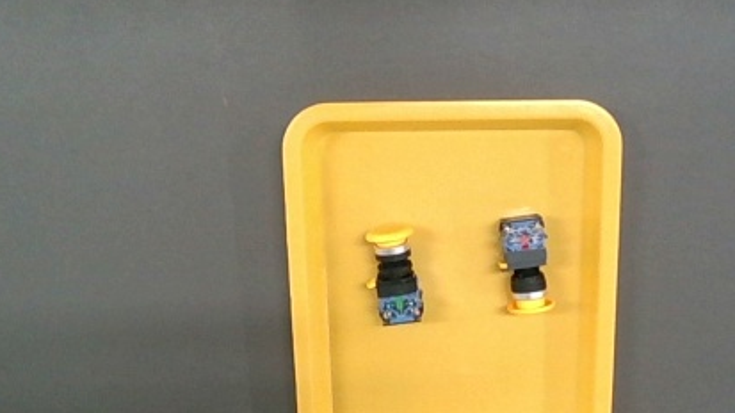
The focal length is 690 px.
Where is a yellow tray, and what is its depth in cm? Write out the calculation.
Position in the image: (476, 399)
Opposite edges: (290, 297), (614, 297)
Apparent size = 614 − 290 = 324 px
True size ≈ 26.6 cm
Distance from the camera = focal length × true size / apparent size = 690 × 26.6 / 324 = 56.6 cm
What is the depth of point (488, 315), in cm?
59.6
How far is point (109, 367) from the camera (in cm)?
61.5
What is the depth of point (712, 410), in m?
0.609
